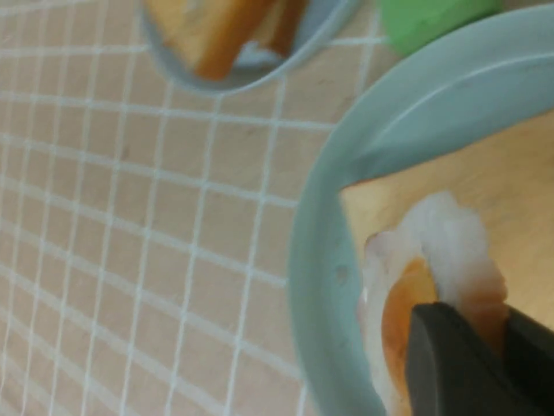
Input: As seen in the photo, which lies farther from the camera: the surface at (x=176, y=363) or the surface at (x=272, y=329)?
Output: The surface at (x=176, y=363)
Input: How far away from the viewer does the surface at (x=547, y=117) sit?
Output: ~7.0 in
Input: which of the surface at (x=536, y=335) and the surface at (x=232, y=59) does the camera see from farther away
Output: The surface at (x=232, y=59)
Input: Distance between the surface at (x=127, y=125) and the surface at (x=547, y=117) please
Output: ~11.4 in
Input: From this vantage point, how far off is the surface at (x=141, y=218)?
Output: ~14.4 in
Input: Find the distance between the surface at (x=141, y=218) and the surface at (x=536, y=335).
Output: ~12.0 in
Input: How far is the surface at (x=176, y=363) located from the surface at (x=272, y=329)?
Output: ~3.4 in
